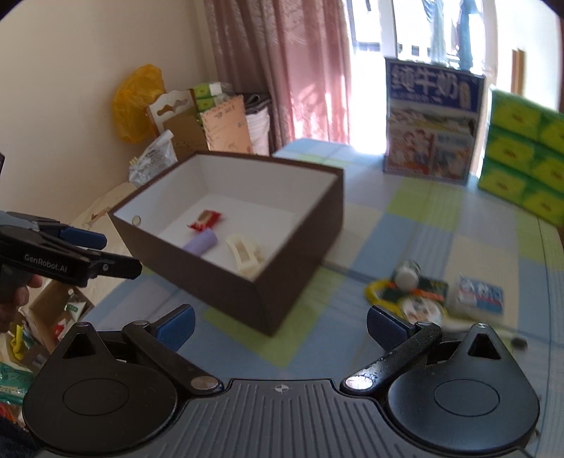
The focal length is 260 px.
* **the point at <207, 75> depth (from camera) (cm):** 176.3
* **straight-line distance the point at <207, 75> to the point at <347, 40> (cm):** 120.8
* **lens-to-point at <96, 82> distance (cm):** 106.8
* **the point at <224, 240> depth from viewpoint (cm):** 47.7
* **estimated depth of the point at <347, 40> (cm):** 109.4
* **the point at <167, 132> z-depth (cm):** 104.0
* **larger camera distance the point at <375, 209> or the point at <296, 49>:** point at <296, 49>
